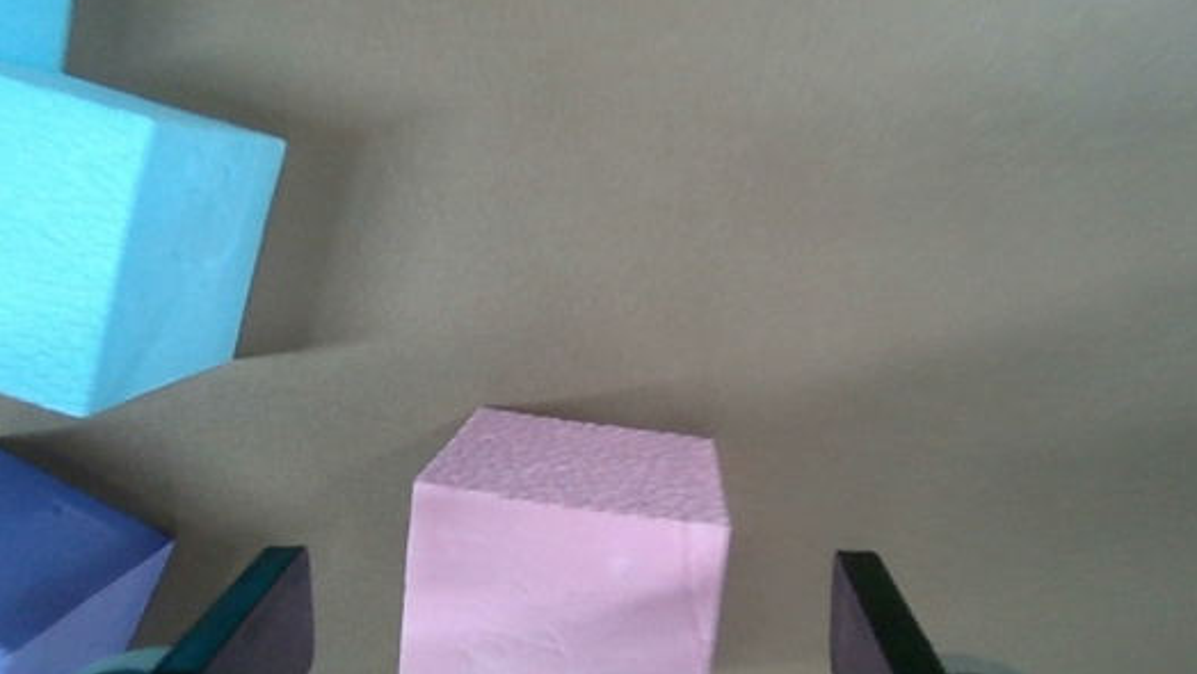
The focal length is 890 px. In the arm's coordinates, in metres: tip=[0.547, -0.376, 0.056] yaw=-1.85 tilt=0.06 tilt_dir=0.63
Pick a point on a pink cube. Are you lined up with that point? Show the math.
Pink cube: at (556, 613)
Spot straight below the gripper: (573, 590)
Error right in the picture: about -0.003 m
Error up in the picture: about -0.004 m
Picture right, in the arm's axes = (cos(yaw), sin(yaw)) = (cos(-1.85), sin(-1.85)) = (-0.276, -0.961)
Picture up, in the arm's axes = (-sin(yaw), cos(yaw)) = (0.961, -0.276)
Move = error right * picture right + error up * picture up = -0.003 * (-0.276, -0.961) + (-0.004) * (0.961, -0.276) = (-0.003, 0.004) m
Target = tip + move = (0.547, -0.376) + (-0.003, 0.004) = (0.544, -0.372) m
Length of the move = sqrt((-0.003)^2 + 0.004^2) = 0.005 m
Lined up (within 0.02 m)? 0.005 < 0.02, so yes
